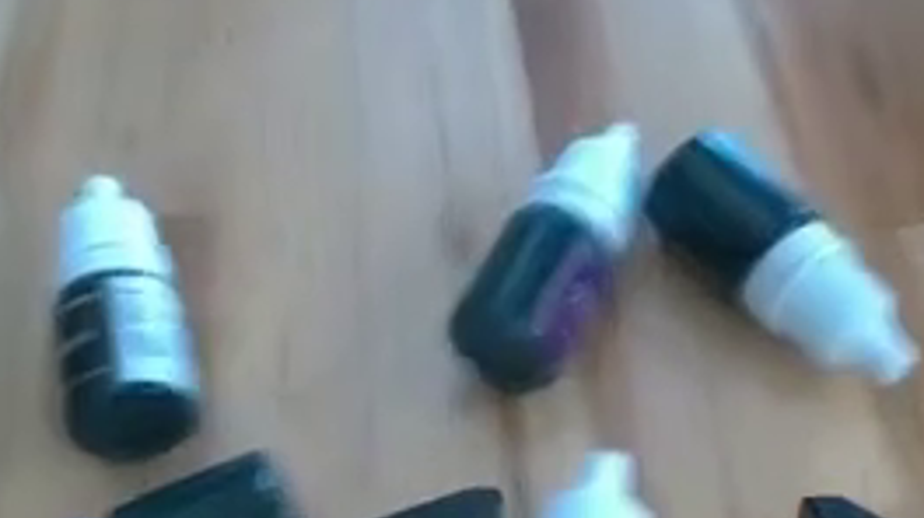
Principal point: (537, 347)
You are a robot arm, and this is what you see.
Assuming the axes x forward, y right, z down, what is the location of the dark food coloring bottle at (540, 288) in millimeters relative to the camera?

(167, -2, -9)

